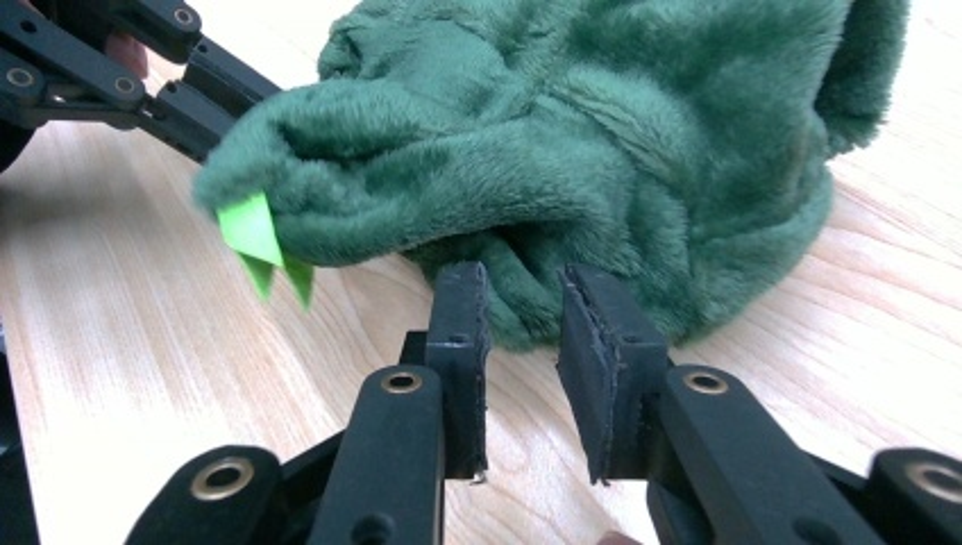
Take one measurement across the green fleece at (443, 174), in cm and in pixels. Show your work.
Real size ≈ 15.9 cm
Endpoints: (200, 174), (829, 174)
Apparent size = 829 - 200 = 629 px
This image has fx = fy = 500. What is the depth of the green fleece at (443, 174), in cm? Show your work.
Distance = focal length · real size / apparent size = 500 · 15.9 / 629 = 12.6 cm
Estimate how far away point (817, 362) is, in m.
0.136
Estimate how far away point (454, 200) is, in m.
0.113
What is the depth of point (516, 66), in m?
0.132
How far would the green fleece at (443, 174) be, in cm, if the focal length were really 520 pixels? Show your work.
Distance = focal length · real size / apparent size = 520 · 15.9 / 629 = 13.1 cm
